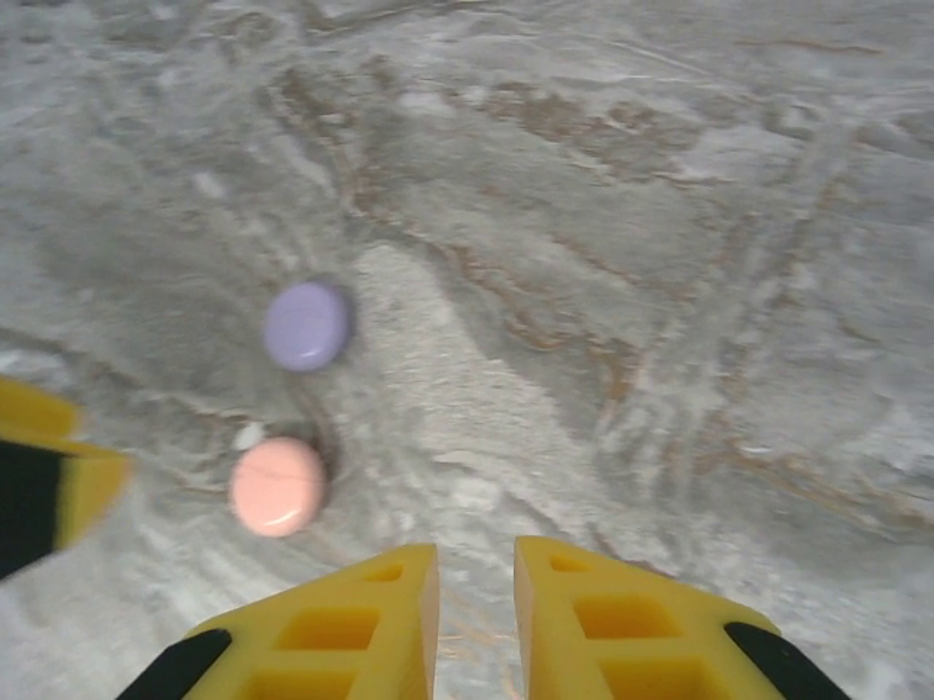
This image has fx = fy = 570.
1. Before the grasp: does the lilac round disc near x=310, y=317 fit within a 1 inch grip aperture? (Y/N)
N
2. How far is the pink lid near x=278, y=484 from where the picture was taken? In inches, please.
roughly 11.0 inches
3. Before I do anything, I need to know how wide the pink lid near x=278, y=484 is. In inches, please.
roughly 1.9 inches
4. Can you estimate how far the pink lid near x=278, y=484 is from the lilac round disc near x=310, y=317? In inches, please.
roughly 3.4 inches
5. How far does the lilac round disc near x=310, y=317 lie from the point of view of this shot? In inches, please.
roughly 11.9 inches
